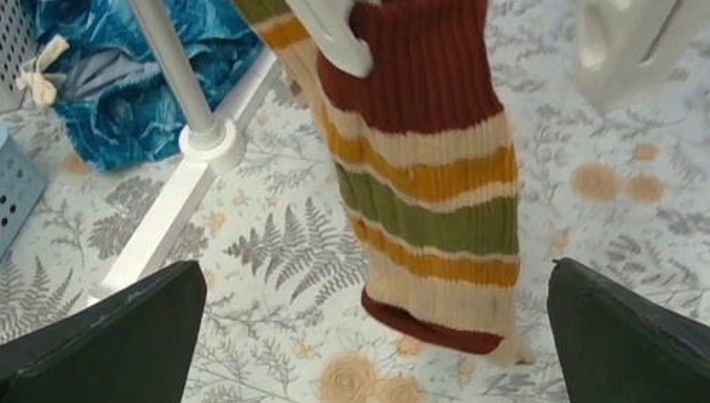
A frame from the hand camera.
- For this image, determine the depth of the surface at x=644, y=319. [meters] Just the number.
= 0.097
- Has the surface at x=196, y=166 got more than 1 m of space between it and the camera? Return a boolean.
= false
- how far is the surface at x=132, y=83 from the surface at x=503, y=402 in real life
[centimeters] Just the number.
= 44.4
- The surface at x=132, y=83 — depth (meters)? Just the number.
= 0.600
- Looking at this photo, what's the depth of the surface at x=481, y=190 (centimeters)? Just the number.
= 19.0
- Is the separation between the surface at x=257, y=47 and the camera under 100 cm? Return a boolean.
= true
